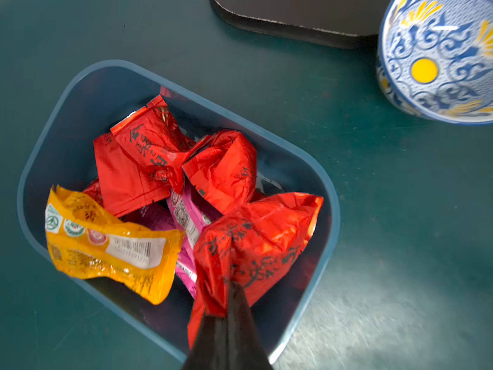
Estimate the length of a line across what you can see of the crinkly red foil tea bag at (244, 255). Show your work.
Actual size ~ 4.0 cm
Endpoints: (219, 218), (268, 290)
Apparent size = sqrt((268 - 219)**2 + (290 - 218)**2) = 87 px
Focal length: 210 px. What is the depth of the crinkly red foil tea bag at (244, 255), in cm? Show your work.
Depth = focal length * actual size / apparent size = 210 * 4.0 / 87 = 9.7 cm
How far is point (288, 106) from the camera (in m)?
0.21
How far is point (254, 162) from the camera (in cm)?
16.1
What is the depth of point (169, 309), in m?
0.18
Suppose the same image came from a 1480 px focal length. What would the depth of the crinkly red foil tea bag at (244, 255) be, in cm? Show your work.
Depth = focal length * actual size / apparent size = 1480 * 4.0 / 87 = 68.0 cm
